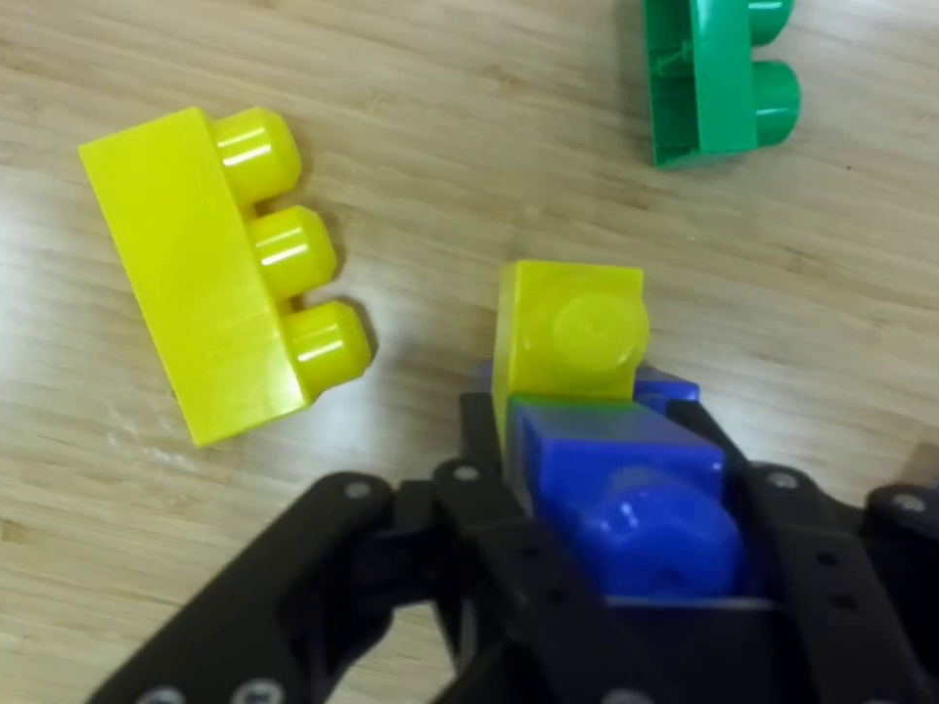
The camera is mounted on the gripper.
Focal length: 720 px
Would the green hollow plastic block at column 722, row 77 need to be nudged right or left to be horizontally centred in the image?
left
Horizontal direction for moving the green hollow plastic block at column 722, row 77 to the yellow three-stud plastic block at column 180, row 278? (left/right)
left
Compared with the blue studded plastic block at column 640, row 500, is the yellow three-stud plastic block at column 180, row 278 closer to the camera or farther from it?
farther
